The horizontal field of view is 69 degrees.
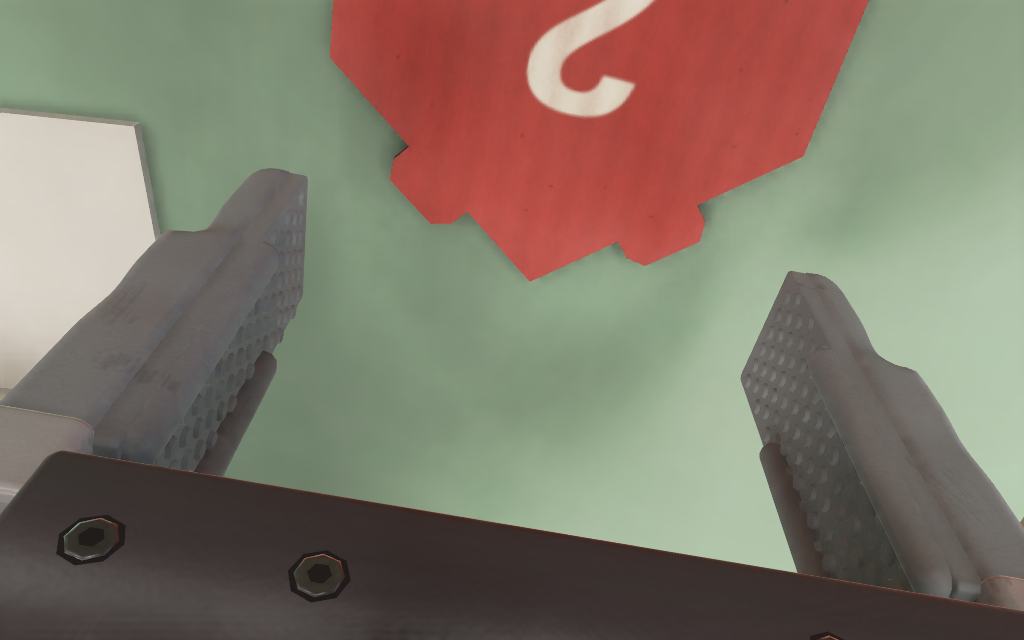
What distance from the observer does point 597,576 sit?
0.065 metres

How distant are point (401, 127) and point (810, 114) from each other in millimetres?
89

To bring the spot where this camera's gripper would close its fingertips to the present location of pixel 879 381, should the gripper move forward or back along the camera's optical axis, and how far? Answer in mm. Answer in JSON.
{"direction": "back", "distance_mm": 35}

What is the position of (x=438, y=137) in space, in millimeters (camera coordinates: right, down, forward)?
(-16, -41, 167)

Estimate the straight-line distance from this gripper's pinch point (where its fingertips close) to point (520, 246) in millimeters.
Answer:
29

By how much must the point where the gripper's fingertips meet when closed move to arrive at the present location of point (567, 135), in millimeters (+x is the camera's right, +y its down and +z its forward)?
(7, -33, 12)

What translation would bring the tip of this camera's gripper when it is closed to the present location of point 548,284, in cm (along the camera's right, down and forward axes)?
(0.4, -0.2, 3.8)

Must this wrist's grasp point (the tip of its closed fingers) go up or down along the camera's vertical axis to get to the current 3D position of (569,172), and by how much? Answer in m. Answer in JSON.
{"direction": "up", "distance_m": 0.026}

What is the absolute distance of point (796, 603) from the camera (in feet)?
0.218

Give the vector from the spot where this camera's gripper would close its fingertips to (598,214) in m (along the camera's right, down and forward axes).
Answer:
(0.015, -0.017, 0.022)

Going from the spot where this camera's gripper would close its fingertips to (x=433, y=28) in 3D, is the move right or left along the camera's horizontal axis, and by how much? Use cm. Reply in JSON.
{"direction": "left", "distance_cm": 2.2}

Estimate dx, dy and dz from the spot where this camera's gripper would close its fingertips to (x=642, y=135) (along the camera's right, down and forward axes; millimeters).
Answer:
(23, -33, 11)

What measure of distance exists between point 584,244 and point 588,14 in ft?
0.170

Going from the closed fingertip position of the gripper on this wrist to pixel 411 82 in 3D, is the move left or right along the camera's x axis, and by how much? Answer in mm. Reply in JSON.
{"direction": "left", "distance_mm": 27}

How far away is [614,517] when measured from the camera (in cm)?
23.7

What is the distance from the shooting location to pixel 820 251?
0.601ft

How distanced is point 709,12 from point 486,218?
6.5cm

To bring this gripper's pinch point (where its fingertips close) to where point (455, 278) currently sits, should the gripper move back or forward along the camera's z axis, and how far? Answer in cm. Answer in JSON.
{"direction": "forward", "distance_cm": 3.9}

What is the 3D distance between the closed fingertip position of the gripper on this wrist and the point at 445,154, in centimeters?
3.9

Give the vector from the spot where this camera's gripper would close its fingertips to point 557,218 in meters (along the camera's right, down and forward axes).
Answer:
(0.005, -0.016, 0.023)
